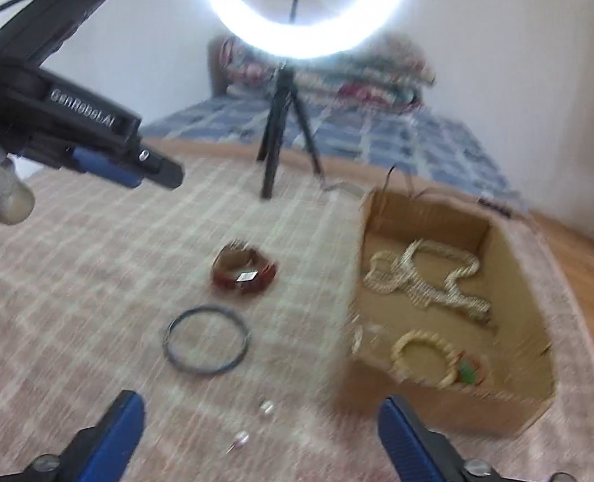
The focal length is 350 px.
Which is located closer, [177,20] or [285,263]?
[285,263]

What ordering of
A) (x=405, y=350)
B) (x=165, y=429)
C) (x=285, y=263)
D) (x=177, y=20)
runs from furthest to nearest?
(x=177, y=20) > (x=285, y=263) > (x=405, y=350) > (x=165, y=429)

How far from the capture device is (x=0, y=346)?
8.77 inches

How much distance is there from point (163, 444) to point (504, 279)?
1.171ft

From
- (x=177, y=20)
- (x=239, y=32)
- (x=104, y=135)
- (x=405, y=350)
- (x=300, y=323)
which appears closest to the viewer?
(x=104, y=135)

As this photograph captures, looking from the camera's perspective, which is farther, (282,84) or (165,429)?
(282,84)

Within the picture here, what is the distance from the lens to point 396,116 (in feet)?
3.785

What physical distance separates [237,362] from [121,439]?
0.587ft

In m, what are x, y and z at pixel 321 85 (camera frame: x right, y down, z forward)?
(0.098, -0.563, 1.150)

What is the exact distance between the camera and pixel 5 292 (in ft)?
0.913

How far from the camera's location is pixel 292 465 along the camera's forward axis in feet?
0.616

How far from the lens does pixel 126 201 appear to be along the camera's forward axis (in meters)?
0.454

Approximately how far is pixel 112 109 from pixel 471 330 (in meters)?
0.337

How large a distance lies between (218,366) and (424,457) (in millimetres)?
205

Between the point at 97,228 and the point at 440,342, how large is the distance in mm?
411

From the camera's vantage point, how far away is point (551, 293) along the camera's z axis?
0.369 metres

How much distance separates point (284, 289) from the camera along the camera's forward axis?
0.328 m

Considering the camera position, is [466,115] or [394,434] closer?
[394,434]

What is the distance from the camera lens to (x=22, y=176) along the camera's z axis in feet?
1.730

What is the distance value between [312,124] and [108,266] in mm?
748

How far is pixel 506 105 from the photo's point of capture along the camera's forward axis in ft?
4.533

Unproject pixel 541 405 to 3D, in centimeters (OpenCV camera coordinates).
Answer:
(17.0, 9.9, 16.9)

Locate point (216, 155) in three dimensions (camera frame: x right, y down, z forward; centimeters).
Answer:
(-14.4, -16.2, 61.4)
